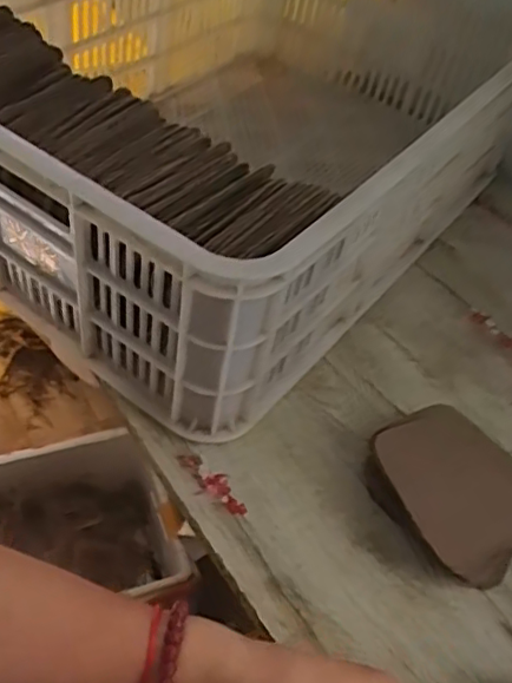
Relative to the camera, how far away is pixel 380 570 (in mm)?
499

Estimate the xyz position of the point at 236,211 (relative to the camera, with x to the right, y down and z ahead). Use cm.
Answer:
(-1.5, -9.1, 47.0)

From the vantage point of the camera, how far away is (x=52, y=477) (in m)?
1.020

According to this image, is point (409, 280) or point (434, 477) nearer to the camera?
point (434, 477)

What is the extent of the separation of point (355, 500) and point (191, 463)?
0.440 feet

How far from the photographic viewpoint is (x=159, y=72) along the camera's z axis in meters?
0.916

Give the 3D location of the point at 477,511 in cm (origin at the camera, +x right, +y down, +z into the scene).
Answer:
(15.7, 12.2, 49.2)

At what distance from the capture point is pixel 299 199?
1.532ft

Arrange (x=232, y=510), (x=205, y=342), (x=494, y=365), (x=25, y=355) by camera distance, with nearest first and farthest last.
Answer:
(x=205, y=342)
(x=232, y=510)
(x=494, y=365)
(x=25, y=355)

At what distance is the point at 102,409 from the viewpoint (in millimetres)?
1280

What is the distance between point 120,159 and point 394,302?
1.090ft

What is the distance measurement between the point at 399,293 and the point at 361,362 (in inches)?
4.56

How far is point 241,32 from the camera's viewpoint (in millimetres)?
1021

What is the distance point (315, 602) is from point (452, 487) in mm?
130

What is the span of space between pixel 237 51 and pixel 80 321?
2.173 ft

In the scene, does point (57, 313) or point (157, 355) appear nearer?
point (157, 355)

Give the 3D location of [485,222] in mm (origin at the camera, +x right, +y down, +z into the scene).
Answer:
(281, -147, 848)

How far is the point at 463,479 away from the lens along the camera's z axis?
50.9 cm

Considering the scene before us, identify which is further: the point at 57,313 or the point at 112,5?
the point at 112,5

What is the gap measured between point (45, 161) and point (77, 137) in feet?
0.341

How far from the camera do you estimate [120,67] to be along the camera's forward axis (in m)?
0.855

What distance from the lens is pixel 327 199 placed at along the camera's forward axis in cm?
46.7

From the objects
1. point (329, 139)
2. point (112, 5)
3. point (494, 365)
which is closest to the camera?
point (494, 365)
